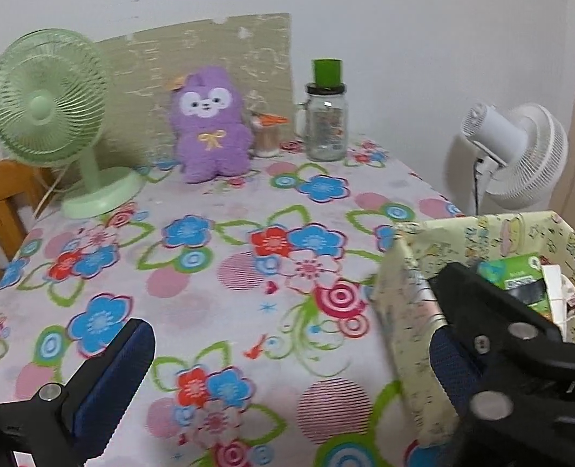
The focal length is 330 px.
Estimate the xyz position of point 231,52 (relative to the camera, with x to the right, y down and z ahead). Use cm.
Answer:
(-11.4, -36.6, 59.7)

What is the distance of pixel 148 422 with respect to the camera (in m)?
0.228

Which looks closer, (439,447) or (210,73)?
(439,447)

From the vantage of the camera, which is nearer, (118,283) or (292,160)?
(118,283)

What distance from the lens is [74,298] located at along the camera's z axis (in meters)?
0.348

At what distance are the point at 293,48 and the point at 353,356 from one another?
0.604 metres

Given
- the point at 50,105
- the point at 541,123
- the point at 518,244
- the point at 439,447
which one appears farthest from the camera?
the point at 541,123

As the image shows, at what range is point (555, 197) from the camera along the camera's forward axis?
40.03 inches

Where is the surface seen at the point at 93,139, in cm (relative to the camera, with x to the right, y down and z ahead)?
(-30.2, -14.6, 44.0)

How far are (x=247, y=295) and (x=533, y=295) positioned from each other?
10.84 inches

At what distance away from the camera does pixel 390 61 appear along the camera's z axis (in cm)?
67.6

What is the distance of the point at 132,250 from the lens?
42.6 cm

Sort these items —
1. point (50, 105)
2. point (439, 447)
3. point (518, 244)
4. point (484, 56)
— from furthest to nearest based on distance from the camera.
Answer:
point (484, 56) > point (50, 105) > point (518, 244) > point (439, 447)

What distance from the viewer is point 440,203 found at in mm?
478

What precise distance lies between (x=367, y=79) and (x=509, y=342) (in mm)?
748

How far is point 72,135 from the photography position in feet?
1.333

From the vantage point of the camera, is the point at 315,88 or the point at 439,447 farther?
the point at 315,88

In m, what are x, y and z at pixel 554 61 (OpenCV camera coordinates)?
(0.910, -0.581, 0.742)

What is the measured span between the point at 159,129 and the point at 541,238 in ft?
2.273

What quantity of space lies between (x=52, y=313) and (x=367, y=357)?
36.3 centimetres

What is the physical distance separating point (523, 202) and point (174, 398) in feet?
2.707

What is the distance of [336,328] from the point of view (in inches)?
12.03

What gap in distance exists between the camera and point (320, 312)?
1.064 ft
